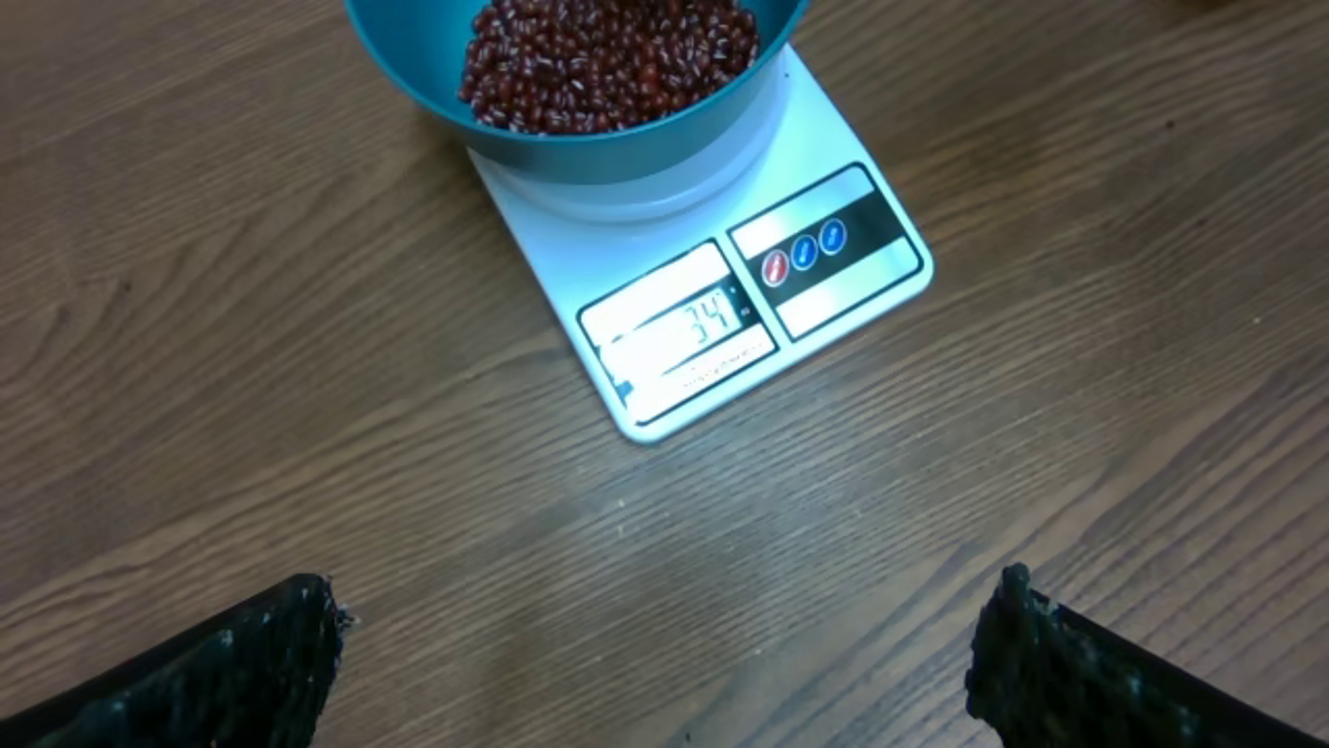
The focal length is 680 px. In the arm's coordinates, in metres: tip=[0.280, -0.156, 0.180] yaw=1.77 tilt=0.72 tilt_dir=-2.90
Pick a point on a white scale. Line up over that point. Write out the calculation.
White scale: at (713, 266)
Going straight down, the gripper lands at: (679, 580)
Gap right in the image ≈ 0.014 m
Gap up in the image ≈ 0.127 m
Image right, in the arm's axes = (cos(yaw), sin(yaw)) = (cos(1.77), sin(1.77)) = (-0.198, 0.980)
Image up, in the arm's axes = (-sin(yaw), cos(yaw)) = (-0.980, -0.198)
Move = gap right × image right + gap up × image up = 0.014 × (-0.198, 0.980) + 0.127 × (-0.980, -0.198) = (-0.127, -0.011) m
Target = tip + move = (0.280, -0.156) + (-0.127, -0.011) = (0.153, -0.167) m
Distance to move = √((-0.127)² + (-0.011)²) = 0.127 m
Lined up to begin with (within 0.02 m)? 0.127 ≥ 0.02, so no
